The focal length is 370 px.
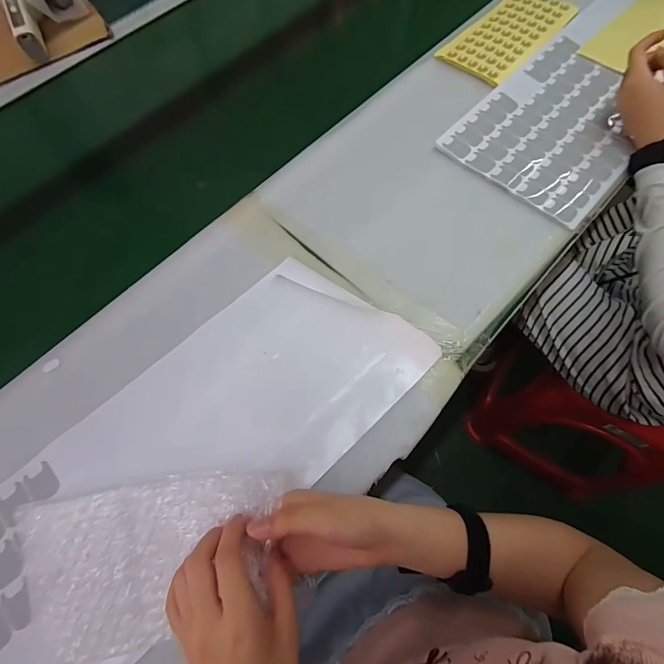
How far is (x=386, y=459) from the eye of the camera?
0.334m

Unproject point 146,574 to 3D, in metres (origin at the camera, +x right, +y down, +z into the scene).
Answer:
(-0.145, 0.191, 0.294)

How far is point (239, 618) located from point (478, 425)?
3.002ft

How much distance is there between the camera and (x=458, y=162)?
455 millimetres

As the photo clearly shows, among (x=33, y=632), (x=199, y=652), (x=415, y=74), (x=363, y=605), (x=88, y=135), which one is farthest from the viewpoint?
(x=88, y=135)

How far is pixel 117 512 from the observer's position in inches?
11.77

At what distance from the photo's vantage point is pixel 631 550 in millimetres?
905

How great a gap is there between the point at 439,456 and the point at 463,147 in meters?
0.828

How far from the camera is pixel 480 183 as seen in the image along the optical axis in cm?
44.3

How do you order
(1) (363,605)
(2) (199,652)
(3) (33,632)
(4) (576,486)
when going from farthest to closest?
1. (4) (576,486)
2. (1) (363,605)
3. (3) (33,632)
4. (2) (199,652)

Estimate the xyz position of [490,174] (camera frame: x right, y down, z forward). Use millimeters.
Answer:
(195, -192, 446)

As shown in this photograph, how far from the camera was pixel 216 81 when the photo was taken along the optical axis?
1.900 ft

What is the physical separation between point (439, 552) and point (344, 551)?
2.97 inches

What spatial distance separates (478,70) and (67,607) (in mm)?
742

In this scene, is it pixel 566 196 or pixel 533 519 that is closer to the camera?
pixel 533 519

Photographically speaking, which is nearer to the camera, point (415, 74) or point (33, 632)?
point (33, 632)

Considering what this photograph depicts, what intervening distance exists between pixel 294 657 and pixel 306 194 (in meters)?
0.435

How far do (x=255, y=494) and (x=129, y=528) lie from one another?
0.106 meters

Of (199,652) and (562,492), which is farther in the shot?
(562,492)

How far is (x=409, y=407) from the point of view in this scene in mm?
348

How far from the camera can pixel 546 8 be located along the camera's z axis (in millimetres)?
555

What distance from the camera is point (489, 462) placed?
102.2cm

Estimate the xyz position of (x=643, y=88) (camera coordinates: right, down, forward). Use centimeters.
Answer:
(35.0, -27.3, 40.6)
